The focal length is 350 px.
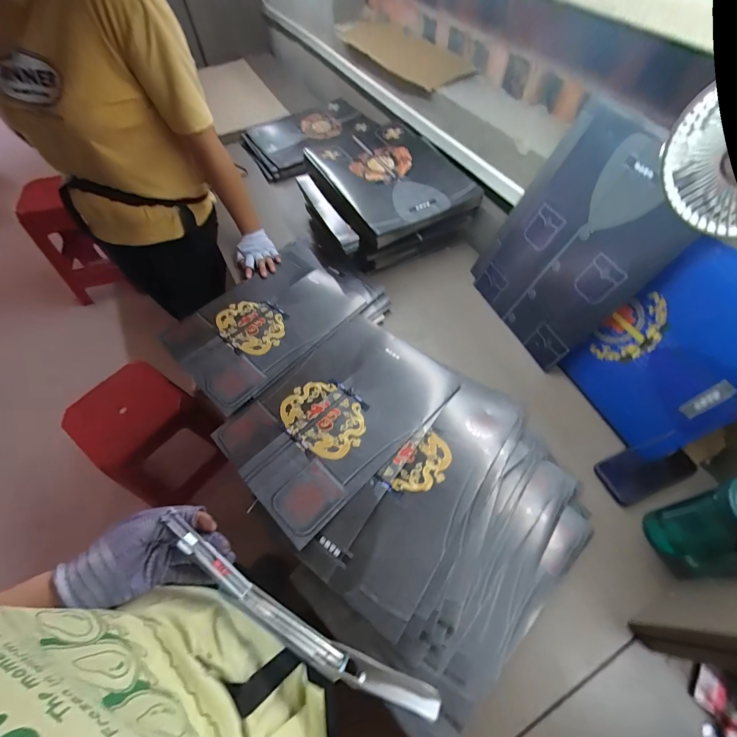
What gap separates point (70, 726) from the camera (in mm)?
168

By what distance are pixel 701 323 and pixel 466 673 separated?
0.625m

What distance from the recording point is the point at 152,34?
1.982 ft

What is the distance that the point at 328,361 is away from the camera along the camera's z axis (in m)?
0.730

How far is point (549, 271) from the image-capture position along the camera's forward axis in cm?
70.8

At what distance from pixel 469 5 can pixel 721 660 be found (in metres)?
1.243

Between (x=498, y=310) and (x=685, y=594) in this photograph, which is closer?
(x=685, y=594)

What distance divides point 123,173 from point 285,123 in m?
0.724

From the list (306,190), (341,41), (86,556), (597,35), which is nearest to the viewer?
(86,556)

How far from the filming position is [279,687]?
36.8 centimetres

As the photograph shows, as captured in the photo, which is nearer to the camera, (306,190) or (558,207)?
(558,207)

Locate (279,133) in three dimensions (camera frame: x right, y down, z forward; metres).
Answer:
(-0.329, -0.871, 1.294)

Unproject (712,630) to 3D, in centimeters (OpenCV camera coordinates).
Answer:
(38.1, 29.1, 38.8)

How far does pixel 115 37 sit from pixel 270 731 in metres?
1.000

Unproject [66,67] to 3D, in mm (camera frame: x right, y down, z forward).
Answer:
(-595, -594, 690)

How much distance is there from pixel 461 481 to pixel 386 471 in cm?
11.8

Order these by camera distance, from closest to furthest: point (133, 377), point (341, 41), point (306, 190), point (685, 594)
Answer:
1. point (685, 594)
2. point (306, 190)
3. point (133, 377)
4. point (341, 41)

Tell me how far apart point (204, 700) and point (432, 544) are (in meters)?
0.319

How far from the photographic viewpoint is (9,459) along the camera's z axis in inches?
71.53

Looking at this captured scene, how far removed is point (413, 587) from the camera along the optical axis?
48.3cm

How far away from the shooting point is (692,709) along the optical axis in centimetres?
46.9

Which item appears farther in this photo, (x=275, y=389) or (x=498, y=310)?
(x=498, y=310)

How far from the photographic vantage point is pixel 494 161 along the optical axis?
0.779m
